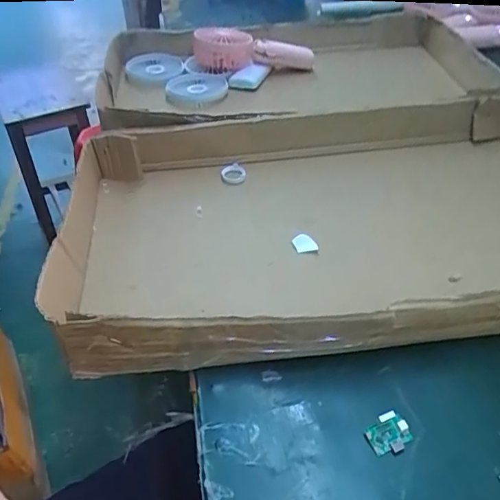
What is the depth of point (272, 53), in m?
0.78
